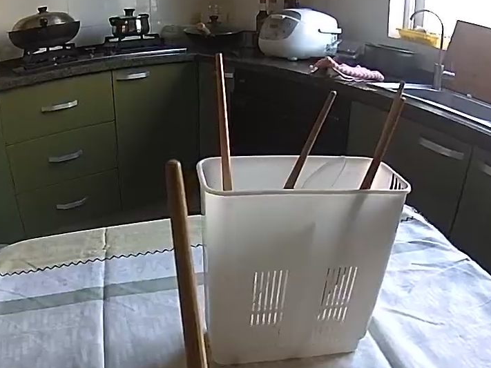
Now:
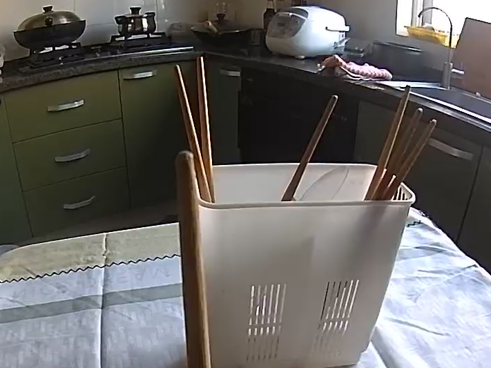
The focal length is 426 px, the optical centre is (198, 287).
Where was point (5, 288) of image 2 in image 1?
[7, 281]
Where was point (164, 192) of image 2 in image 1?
[153, 195]
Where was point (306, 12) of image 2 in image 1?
[299, 14]
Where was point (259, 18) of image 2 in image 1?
[251, 21]
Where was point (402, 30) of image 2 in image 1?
[394, 32]
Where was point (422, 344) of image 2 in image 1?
[418, 333]
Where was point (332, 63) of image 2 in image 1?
[325, 64]
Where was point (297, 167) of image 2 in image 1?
[297, 159]
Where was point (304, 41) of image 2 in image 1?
[297, 42]
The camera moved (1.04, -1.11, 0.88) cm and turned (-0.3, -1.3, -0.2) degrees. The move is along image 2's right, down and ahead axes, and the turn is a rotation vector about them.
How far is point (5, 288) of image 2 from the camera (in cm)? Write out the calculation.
Match in image 1: (7, 281)
Lens distortion: too large to triangulate
Depth by eye ≈ 45.3 cm
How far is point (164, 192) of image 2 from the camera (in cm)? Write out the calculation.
Match in image 1: (153, 195)
Lens distortion: small
With the camera's turn undone = (153, 195) rotated by (0.3, 1.3, 0.2) degrees = (163, 193)
Parallax in x = 163 − 164 = -1 px, too small to triangulate
Depth by eye ≈ 199.3 cm
